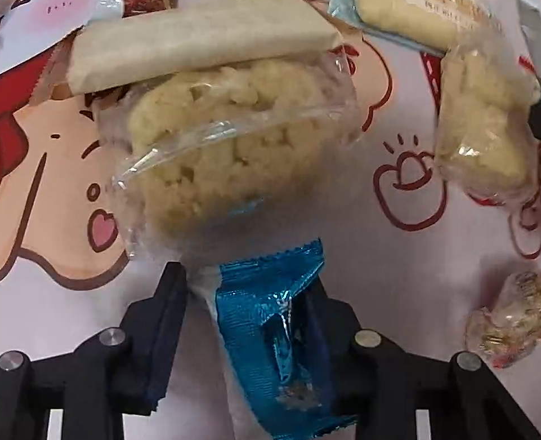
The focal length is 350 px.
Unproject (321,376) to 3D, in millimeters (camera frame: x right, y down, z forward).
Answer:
(14, 41, 84)

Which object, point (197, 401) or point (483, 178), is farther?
point (483, 178)

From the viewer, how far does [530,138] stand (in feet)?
0.493

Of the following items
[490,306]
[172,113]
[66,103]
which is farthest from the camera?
[490,306]

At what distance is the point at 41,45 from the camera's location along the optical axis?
0.137 meters

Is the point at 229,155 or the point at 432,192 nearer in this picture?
the point at 229,155

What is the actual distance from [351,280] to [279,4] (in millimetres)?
124

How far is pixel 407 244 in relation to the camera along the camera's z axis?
0.151 metres

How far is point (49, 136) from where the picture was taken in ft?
0.426

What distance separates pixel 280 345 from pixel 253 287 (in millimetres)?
21

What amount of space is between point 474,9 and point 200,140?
0.200m

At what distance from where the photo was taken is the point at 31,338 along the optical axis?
113mm

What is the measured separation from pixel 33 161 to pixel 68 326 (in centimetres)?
7.4

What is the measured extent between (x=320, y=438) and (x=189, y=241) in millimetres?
102

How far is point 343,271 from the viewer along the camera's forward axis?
14.3 centimetres

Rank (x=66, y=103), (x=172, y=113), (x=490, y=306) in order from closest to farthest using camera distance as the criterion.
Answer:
(x=172, y=113)
(x=66, y=103)
(x=490, y=306)

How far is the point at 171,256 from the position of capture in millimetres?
128

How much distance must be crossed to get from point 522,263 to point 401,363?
0.488 feet

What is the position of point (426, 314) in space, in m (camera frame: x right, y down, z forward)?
(0.073, 0.045, 0.147)

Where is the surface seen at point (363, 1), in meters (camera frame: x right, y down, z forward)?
(0.054, -0.116, 0.157)

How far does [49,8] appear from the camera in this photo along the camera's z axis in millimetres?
141

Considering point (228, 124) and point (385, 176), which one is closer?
point (228, 124)

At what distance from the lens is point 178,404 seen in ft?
0.395
